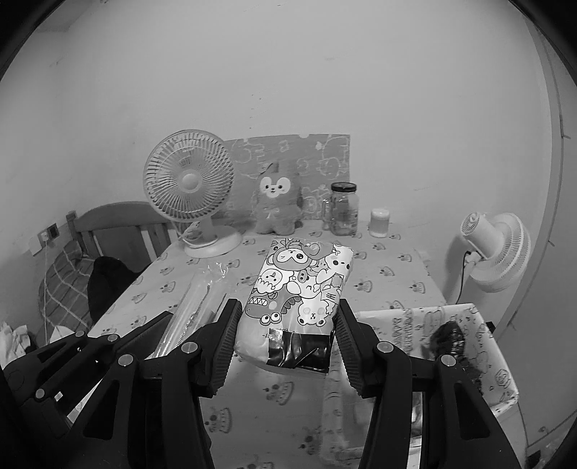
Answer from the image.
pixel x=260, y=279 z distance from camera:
11.9 cm
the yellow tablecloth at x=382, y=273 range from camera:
44.2 cm
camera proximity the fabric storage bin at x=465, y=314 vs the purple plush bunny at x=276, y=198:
The fabric storage bin
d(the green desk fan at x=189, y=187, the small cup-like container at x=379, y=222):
48.5 cm
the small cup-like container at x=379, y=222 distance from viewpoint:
57.4 cm
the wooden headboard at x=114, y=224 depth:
79.8 cm
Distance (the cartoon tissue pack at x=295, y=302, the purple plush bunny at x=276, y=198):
52.3 cm
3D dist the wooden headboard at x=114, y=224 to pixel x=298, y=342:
107.7 cm
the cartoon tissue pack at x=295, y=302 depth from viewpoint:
10.6 cm
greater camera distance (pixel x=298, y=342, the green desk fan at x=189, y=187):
The green desk fan at x=189, y=187
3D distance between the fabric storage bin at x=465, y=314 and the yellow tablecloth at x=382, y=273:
23.9 cm
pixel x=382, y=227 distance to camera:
58.0 cm
